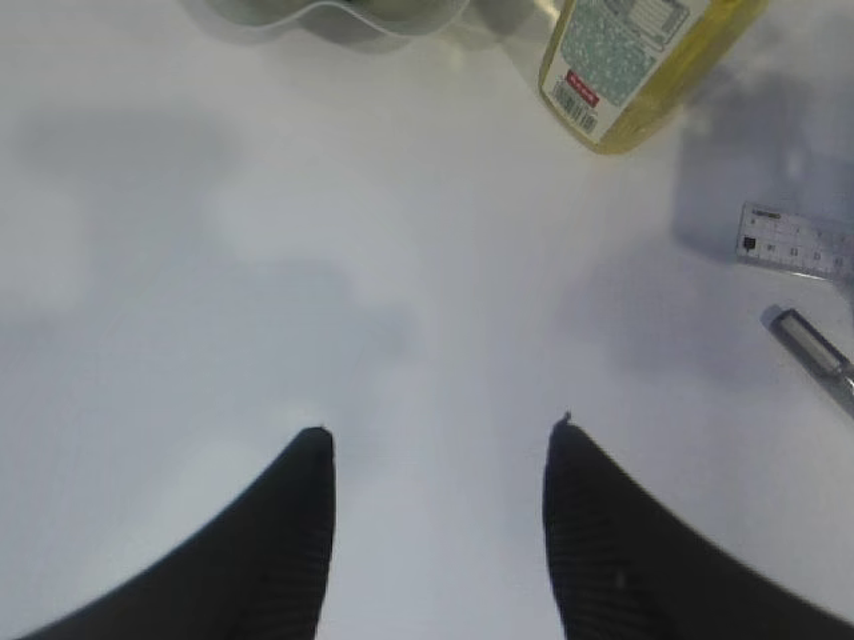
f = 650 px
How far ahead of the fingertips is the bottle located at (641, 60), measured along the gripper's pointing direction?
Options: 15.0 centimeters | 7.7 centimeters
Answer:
15.0 centimeters
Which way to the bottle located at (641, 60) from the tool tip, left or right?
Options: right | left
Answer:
right
